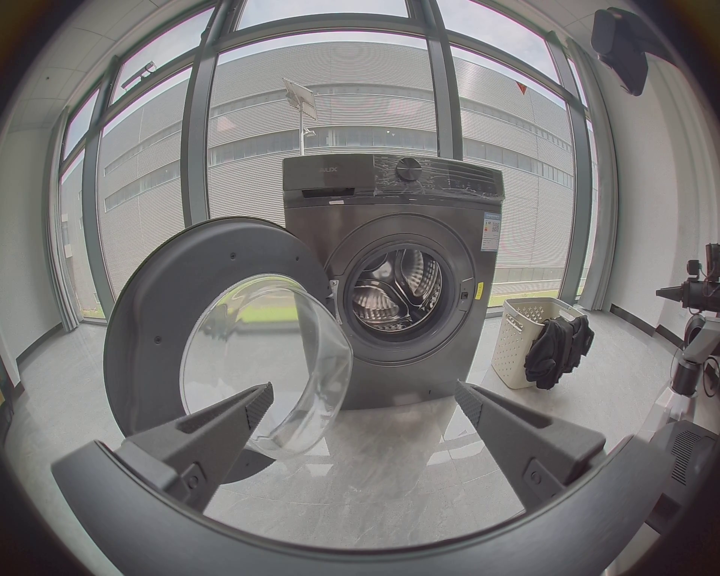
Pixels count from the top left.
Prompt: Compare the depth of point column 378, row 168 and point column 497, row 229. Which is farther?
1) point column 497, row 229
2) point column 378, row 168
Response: 1) point column 497, row 229

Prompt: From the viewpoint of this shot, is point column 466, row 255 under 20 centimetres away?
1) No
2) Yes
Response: 1) No

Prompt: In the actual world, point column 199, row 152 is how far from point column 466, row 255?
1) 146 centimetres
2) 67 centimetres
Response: 1) 146 centimetres

